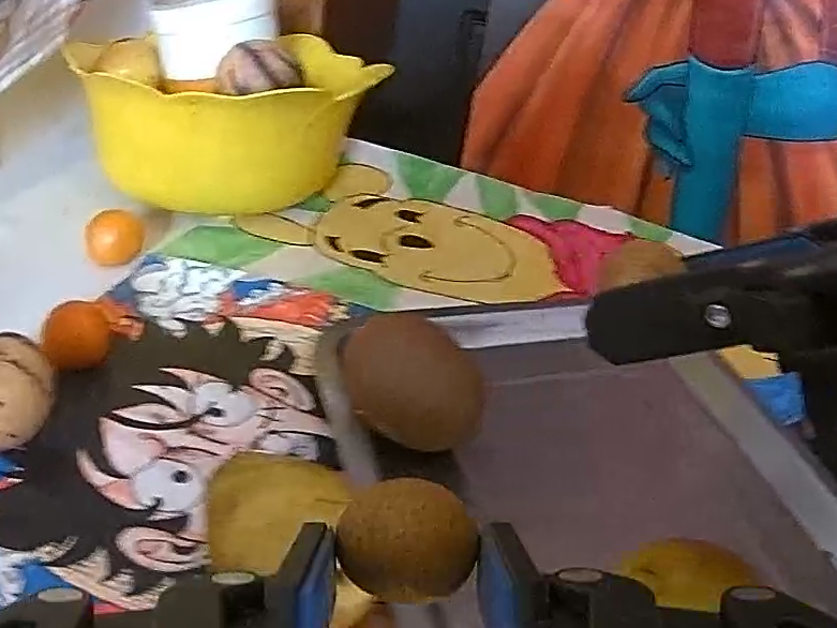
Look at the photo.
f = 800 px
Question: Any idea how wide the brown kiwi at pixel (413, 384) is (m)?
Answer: 0.064

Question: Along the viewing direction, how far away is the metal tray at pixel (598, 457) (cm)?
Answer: 34.1

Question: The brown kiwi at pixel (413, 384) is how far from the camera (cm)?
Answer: 31.4

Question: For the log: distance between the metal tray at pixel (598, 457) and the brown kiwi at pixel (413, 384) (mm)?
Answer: 93

